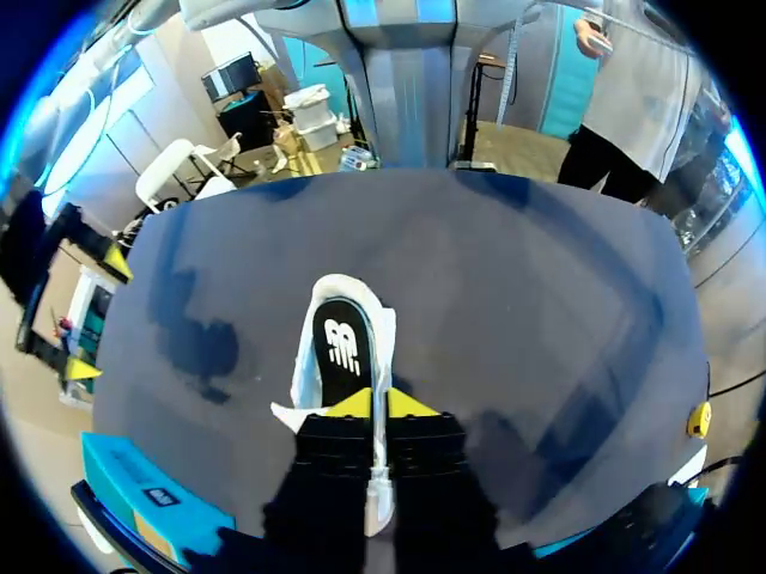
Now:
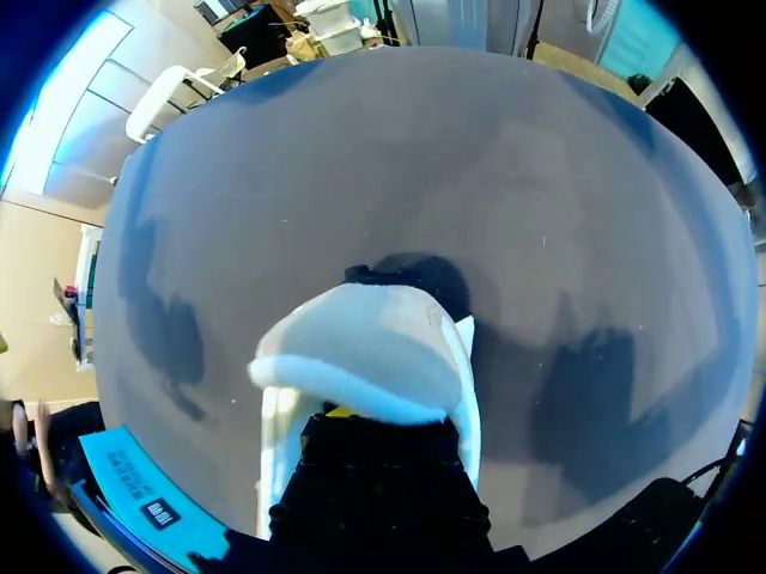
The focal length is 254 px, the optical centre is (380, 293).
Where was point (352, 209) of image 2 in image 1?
[336, 271]
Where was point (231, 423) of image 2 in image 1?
[253, 398]
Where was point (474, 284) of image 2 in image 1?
[395, 300]
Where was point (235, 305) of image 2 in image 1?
[267, 321]
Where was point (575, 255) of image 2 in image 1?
[451, 281]
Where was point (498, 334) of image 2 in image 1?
[409, 322]
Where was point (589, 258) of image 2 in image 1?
[461, 282]
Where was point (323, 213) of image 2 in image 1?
[321, 273]
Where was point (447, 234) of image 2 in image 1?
[381, 280]
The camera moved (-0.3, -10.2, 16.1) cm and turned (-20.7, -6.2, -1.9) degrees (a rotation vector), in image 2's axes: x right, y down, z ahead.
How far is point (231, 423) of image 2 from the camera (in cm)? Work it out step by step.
In image 1: (253, 398)
Lens distortion: too large to triangulate
Estimated depth ≈ 18.8 cm
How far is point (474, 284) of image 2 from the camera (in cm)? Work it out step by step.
In image 1: (395, 300)
Lens distortion: small
Without the rotation = (395, 300) rotated by (20.7, 6.2, 1.9) degrees = (426, 205)
Disparity in y = 205 - 284 = -79 px
Pixels from centre = 205 - 293 = -88 px
Depth = (focal length × move down - pixels from centre × move ahead) / disparity = (254 × (-10.2) - (-88) × 16.1) / (-79) = (-2590.8 - (-1416.8)) / (-79) = -1174 / (-79) = 14.9 cm
